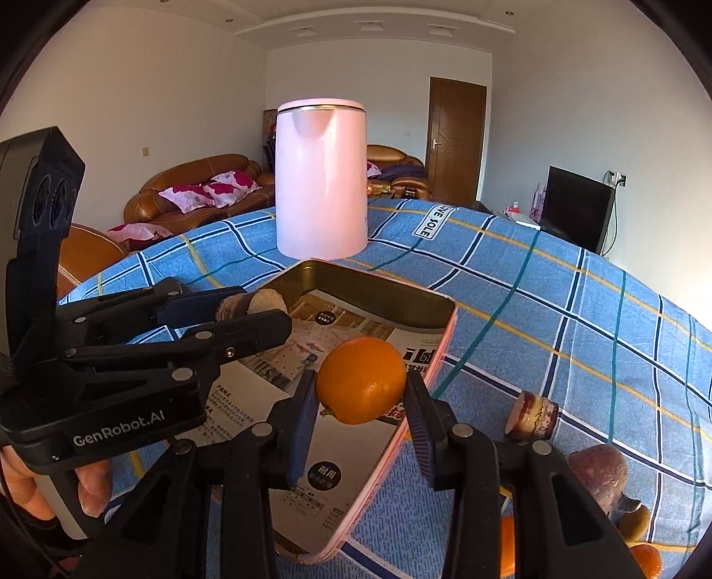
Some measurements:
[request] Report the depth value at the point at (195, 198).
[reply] 181.7 cm
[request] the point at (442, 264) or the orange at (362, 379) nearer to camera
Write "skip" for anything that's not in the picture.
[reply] the orange at (362, 379)
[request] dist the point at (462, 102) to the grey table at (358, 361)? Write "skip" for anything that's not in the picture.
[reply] skip
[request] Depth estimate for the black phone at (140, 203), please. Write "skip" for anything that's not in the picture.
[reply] skip
